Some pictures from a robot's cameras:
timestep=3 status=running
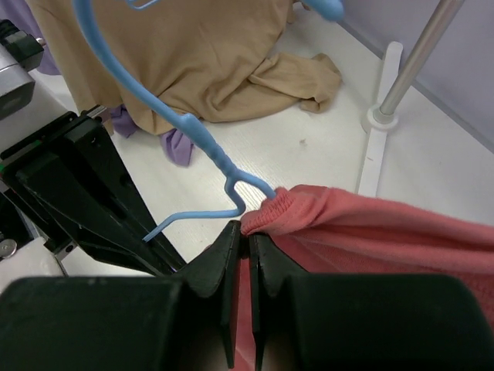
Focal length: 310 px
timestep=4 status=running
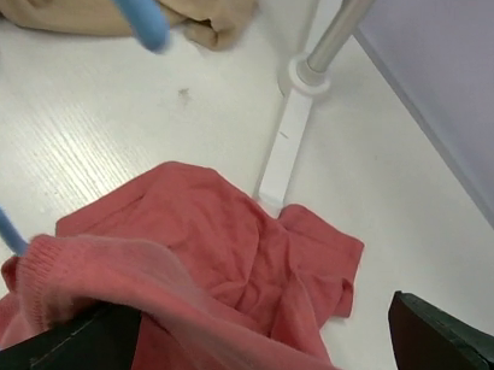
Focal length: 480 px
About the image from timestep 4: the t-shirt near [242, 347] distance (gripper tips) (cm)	2.0
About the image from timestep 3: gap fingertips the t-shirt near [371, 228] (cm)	7.8
